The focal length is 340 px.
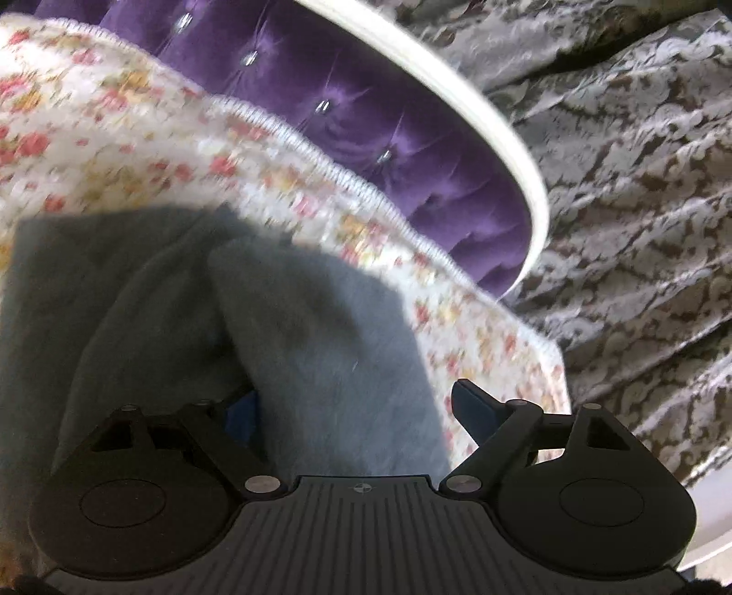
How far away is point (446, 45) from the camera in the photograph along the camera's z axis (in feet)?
0.947

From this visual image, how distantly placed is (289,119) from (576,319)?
0.668 meters

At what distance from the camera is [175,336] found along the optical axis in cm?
12.2

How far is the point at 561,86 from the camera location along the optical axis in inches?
10.97

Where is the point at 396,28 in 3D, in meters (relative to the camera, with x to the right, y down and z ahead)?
(0.038, -0.292, 0.269)

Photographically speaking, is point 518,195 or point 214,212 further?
point 518,195

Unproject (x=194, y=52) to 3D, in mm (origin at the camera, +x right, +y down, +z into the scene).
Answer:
(-163, -249, 235)

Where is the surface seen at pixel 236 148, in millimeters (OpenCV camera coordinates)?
(-97, -123, 234)

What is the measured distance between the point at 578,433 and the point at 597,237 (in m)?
0.583

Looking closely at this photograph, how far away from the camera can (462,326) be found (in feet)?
1.290

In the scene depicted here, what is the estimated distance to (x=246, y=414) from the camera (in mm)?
105

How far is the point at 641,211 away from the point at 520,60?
1.164ft

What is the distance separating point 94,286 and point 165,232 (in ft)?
0.164

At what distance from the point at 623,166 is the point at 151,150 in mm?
599

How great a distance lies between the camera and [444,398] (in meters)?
0.296

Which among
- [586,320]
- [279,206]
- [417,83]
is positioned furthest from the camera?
[586,320]

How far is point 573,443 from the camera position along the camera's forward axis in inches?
2.60

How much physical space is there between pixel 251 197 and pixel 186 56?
19.4cm

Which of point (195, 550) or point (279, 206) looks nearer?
point (195, 550)

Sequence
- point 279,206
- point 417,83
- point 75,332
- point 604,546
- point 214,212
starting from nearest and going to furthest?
point 604,546 < point 75,332 < point 214,212 < point 279,206 < point 417,83

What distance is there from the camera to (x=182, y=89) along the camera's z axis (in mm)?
222

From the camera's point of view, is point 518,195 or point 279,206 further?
point 518,195

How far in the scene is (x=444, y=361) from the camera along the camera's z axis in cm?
32.7
